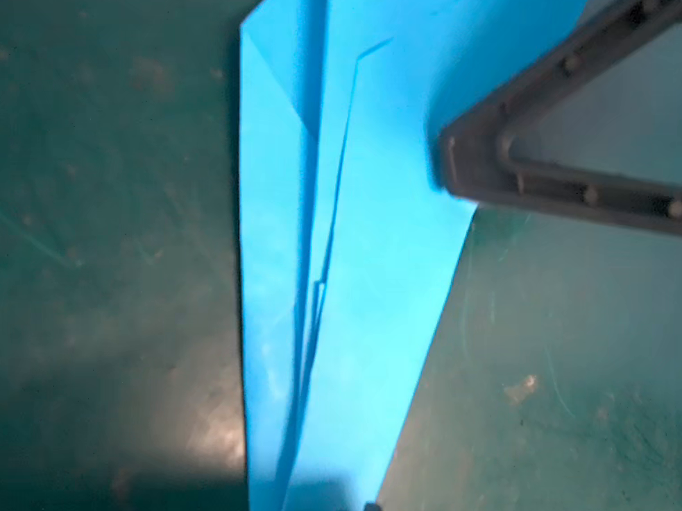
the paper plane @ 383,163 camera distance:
10.4 cm
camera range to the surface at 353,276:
10.1 cm
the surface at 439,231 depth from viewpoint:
11.4 cm
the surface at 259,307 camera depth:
9.0 cm
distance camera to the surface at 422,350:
11.2 cm
